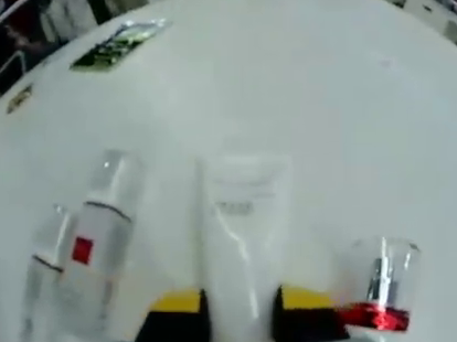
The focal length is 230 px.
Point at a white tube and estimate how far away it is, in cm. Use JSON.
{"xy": [246, 188], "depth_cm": 14.6}
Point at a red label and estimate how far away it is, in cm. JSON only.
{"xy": [82, 244], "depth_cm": 10.6}
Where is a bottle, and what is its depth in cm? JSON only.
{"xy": [104, 227], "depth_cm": 11.3}
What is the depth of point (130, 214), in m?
0.14
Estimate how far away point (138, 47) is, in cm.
26.1
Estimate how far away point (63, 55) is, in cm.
29.6
